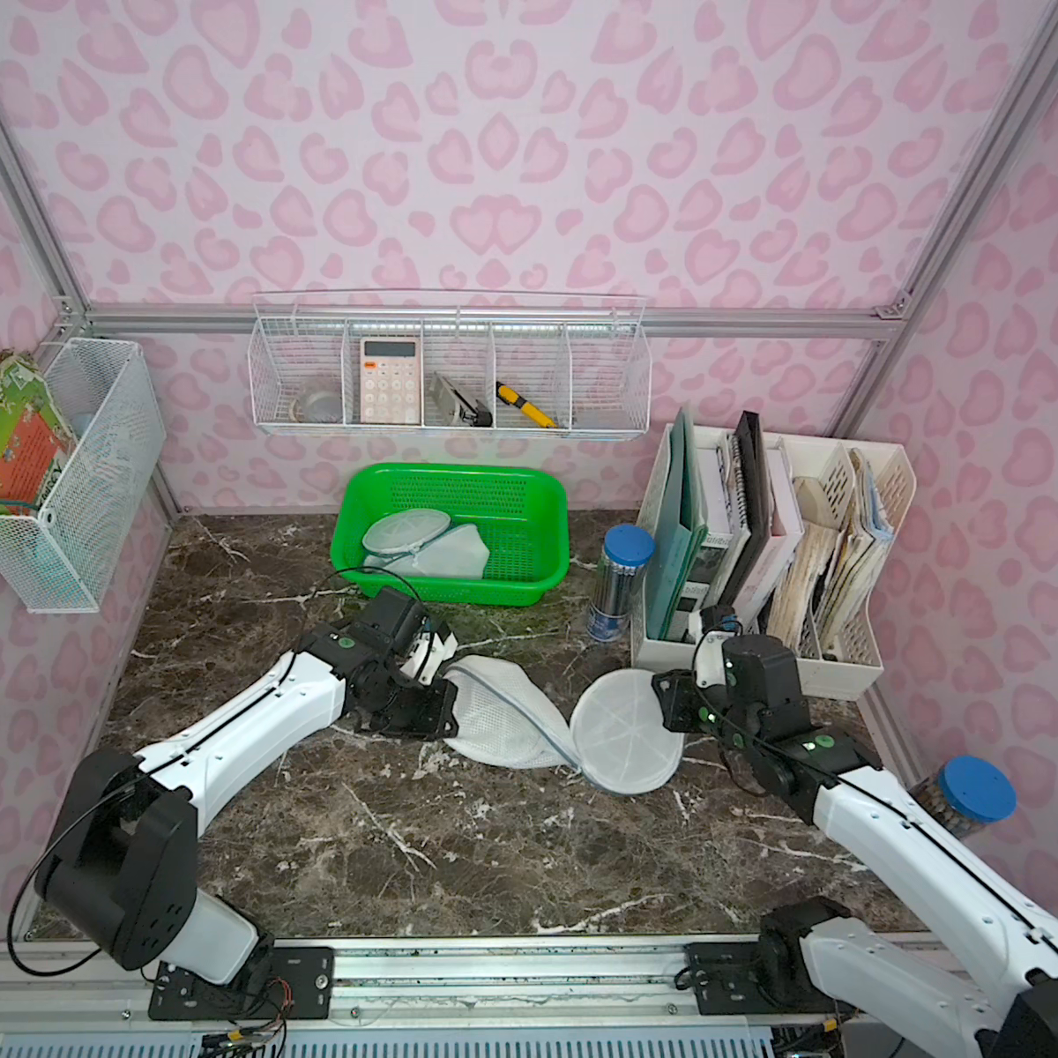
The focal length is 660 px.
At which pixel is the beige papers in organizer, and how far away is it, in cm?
(838, 525), 93.0 cm
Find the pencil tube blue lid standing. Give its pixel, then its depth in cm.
(630, 547), 90.2 cm
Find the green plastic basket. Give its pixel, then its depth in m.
(485, 532), 1.199 m
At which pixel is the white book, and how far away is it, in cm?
(782, 490), 89.0 cm
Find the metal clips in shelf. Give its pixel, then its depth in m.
(456, 407), 0.909 m
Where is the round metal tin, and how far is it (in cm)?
(322, 406), 94.6 cm
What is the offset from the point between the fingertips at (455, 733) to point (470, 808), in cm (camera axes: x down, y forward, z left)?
11.3, 5.2, -2.0
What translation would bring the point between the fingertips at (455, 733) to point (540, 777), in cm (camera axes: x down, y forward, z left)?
8.0, 7.9, -11.7
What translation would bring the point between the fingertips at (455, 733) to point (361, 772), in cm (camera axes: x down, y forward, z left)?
7.7, 8.8, 12.9
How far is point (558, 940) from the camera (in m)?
0.786
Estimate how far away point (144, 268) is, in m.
0.923
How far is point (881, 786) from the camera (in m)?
0.545
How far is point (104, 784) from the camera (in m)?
0.444
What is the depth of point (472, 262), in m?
0.929
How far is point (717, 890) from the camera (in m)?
0.815
